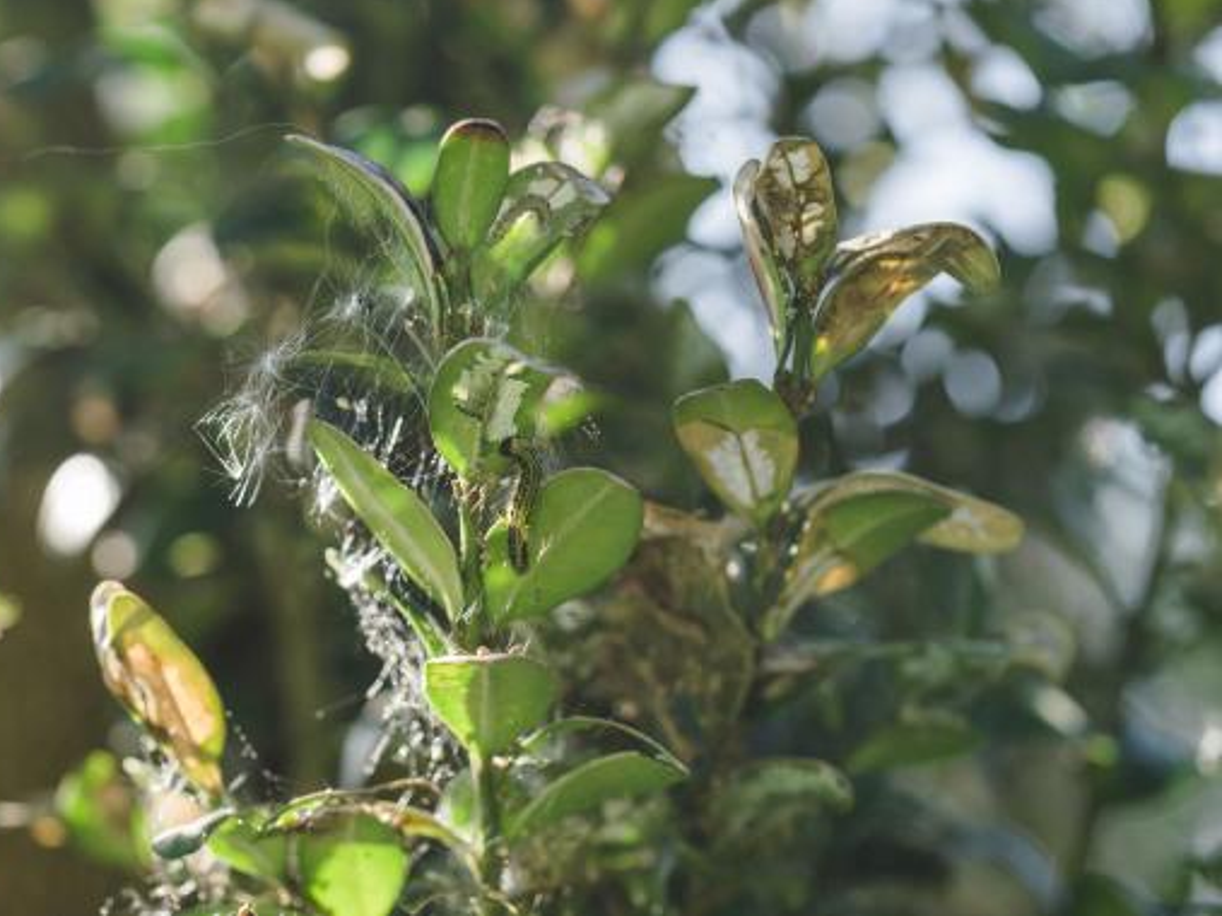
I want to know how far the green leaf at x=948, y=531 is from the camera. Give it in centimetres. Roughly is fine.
roughly 29 centimetres
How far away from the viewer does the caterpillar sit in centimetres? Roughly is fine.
roughly 25 centimetres
